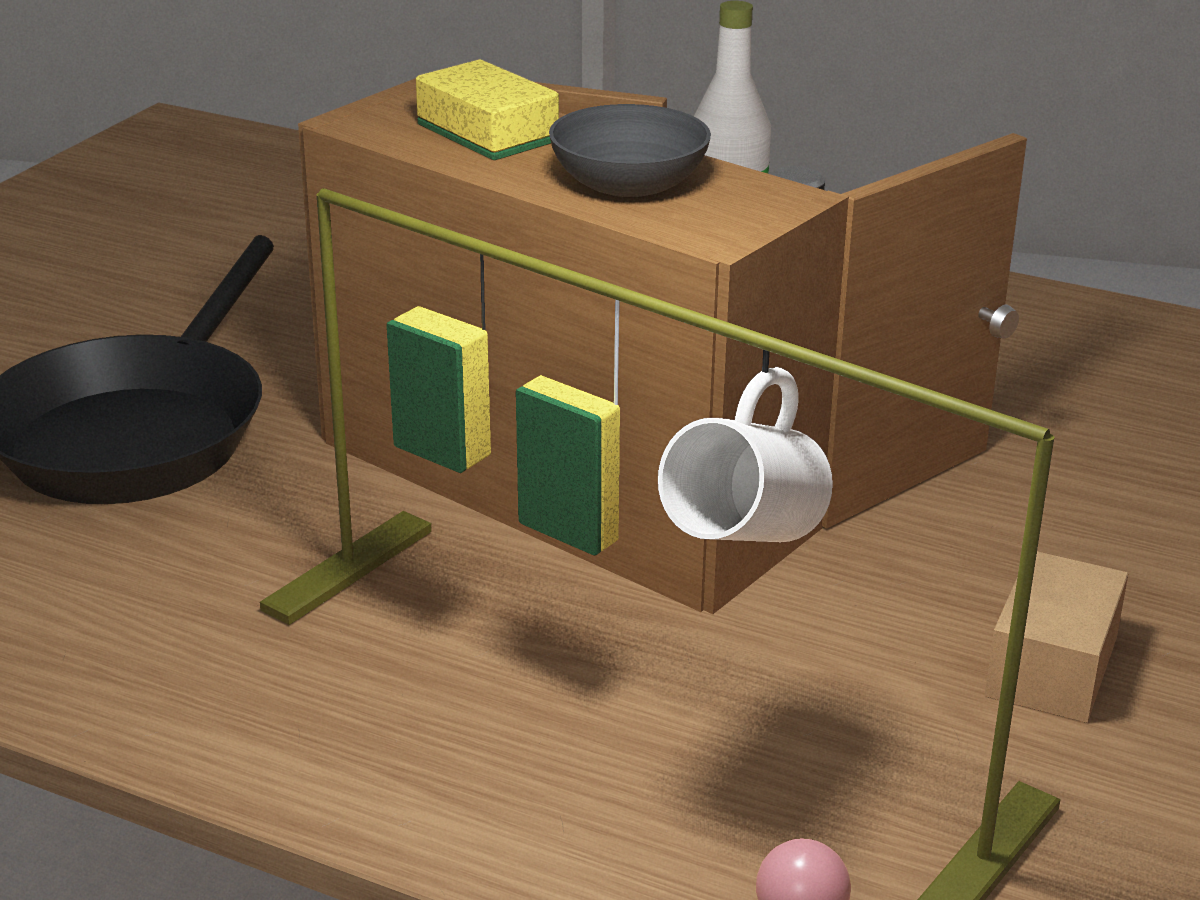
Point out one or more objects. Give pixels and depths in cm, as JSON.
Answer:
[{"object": "sponge", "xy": [486, 108], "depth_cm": 142.6}, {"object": "mug", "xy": [728, 477], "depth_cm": 121.2}]

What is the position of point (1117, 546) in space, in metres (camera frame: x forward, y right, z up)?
(1.516, 0.412, -0.077)

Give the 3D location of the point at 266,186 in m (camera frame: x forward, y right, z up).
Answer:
(2.128, -0.373, 0.295)

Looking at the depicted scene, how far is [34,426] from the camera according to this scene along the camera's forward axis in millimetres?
1655

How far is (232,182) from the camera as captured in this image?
2137mm

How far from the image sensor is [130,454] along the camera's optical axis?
5.302 ft

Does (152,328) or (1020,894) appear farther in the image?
(152,328)

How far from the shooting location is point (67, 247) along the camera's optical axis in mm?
1984

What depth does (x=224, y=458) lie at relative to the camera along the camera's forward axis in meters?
1.596

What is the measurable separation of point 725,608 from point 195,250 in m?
0.817

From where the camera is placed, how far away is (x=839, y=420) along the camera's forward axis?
1481 mm

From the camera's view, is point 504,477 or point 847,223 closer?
point 847,223

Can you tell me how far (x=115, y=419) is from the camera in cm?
166.7

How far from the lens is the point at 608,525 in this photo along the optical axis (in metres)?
1.259

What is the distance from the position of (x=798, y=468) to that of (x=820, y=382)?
0.312 metres

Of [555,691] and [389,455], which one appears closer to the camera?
[555,691]

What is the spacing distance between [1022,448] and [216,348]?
0.715 m

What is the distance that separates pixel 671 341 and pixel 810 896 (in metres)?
0.414
